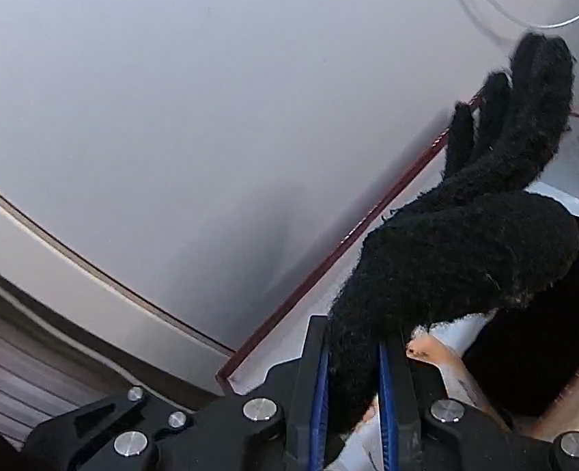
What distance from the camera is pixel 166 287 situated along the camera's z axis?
11.87 inches

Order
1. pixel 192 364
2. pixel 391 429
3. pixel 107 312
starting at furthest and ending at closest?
pixel 192 364 > pixel 107 312 > pixel 391 429

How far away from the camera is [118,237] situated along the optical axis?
0.881 feet

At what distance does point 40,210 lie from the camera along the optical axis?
0.237 metres

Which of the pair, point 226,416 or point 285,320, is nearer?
point 226,416

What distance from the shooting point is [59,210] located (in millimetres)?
242

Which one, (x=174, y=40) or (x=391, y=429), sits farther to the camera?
(x=174, y=40)

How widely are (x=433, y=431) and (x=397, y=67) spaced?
0.942 ft

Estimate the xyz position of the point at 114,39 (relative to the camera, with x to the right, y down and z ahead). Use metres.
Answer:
(-0.106, -0.110, 0.212)

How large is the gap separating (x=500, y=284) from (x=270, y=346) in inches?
9.42

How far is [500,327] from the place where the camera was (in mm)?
268

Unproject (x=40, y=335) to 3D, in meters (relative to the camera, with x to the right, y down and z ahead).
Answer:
(-0.291, 0.115, 0.417)

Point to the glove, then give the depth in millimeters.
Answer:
(461, 251), 93 millimeters

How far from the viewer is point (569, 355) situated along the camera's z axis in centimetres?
22.0

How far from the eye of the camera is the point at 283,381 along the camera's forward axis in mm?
90

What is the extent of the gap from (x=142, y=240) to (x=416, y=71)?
0.242 meters

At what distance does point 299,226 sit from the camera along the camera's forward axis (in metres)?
0.327

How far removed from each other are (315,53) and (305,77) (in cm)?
1.8
